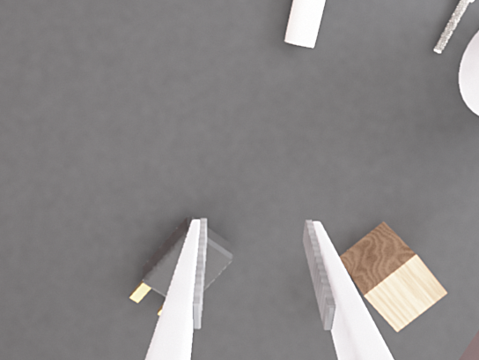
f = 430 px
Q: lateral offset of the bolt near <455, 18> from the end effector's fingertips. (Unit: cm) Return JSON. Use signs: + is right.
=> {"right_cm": 12.5}
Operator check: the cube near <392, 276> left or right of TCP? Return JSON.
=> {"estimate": "right"}
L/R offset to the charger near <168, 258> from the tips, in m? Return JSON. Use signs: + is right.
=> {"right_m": -0.045}
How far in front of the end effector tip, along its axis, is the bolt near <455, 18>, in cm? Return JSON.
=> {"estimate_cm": 14.0}
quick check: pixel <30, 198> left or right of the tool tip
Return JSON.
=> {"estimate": "left"}
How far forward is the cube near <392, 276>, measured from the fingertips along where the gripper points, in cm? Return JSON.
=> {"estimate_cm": 8.1}
